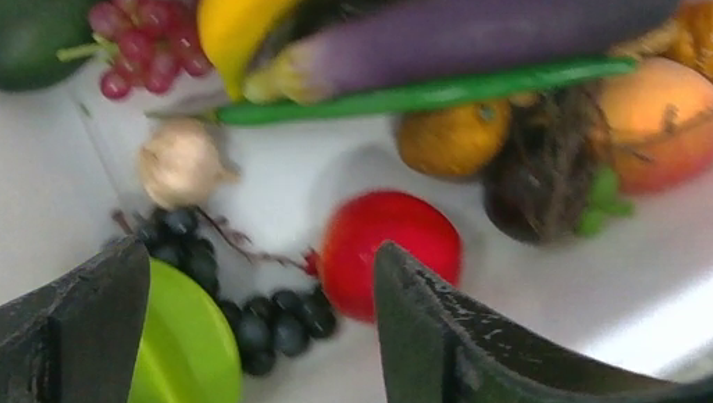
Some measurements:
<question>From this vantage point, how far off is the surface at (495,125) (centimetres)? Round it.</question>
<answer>About 31 centimetres</answer>
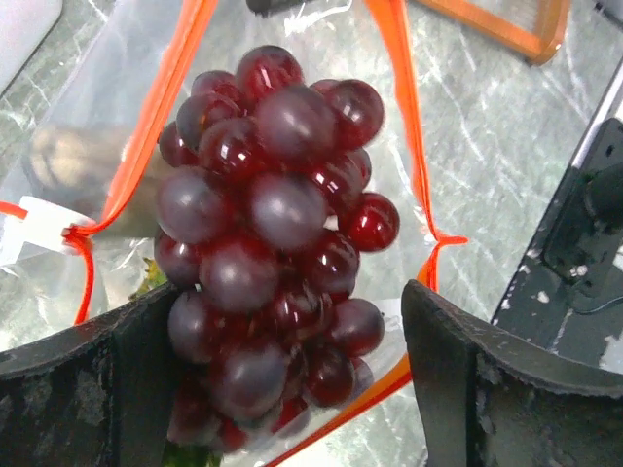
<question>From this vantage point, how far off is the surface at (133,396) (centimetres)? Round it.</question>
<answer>About 10 centimetres</answer>
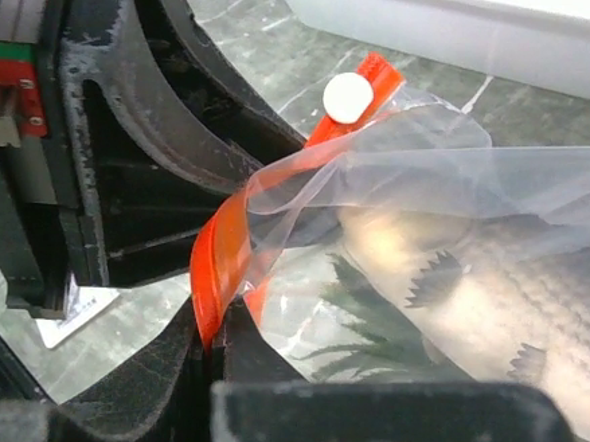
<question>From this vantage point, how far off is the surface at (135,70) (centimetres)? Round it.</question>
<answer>About 11 centimetres</answer>
